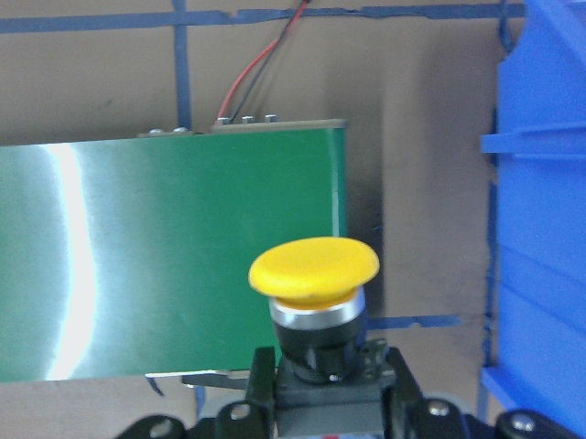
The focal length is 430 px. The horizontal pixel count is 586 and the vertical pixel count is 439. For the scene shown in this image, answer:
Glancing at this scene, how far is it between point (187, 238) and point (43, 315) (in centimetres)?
10.6

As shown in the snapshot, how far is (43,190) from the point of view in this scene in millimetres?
257

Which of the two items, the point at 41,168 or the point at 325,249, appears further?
the point at 41,168

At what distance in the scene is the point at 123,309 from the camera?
27.0cm

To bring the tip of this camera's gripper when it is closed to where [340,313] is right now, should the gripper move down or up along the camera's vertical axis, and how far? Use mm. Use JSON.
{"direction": "up", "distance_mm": 27}

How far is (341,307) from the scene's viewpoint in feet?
0.45

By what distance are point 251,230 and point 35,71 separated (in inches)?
8.15

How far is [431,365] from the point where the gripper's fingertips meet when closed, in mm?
232

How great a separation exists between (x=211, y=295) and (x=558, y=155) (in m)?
0.22

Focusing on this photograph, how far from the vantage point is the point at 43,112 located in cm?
31.7

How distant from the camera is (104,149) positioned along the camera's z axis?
0.25m

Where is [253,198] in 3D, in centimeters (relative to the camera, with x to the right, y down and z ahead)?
(-2.6, -1.3, 26.1)

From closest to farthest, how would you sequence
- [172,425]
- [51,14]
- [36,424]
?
[172,425] → [51,14] → [36,424]

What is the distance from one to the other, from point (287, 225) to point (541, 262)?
0.542 ft

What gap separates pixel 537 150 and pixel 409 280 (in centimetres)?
13.7

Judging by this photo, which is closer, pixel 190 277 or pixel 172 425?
pixel 172 425

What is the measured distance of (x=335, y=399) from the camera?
13.5 cm

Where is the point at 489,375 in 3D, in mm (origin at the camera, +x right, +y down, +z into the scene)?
(157, 126, 343)

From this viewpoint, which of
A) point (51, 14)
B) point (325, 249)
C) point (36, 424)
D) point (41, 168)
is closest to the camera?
point (325, 249)

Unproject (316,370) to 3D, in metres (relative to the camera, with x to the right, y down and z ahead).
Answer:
(0.007, 0.049, 0.138)

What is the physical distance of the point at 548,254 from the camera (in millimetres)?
264

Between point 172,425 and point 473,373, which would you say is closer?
point 172,425

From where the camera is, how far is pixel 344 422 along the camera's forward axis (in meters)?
0.14

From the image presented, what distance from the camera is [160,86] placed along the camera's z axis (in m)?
0.32

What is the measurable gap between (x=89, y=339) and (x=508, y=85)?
1.088 feet

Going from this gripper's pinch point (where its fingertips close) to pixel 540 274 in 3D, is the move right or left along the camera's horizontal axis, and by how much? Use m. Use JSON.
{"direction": "right", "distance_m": 0.148}

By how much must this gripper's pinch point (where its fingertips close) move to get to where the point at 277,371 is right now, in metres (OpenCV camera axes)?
(-0.017, -0.006, -0.017)
